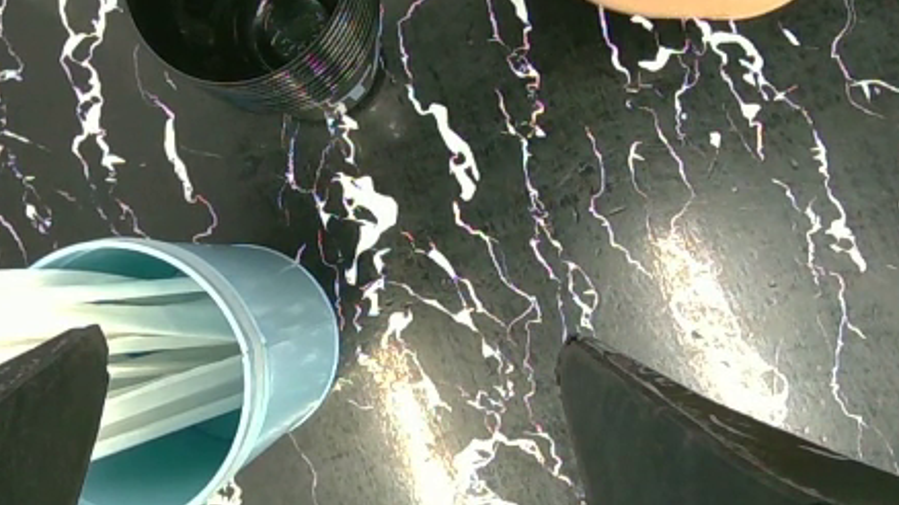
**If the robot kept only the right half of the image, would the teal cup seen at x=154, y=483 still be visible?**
no

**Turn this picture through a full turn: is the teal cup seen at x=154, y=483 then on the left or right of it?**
left

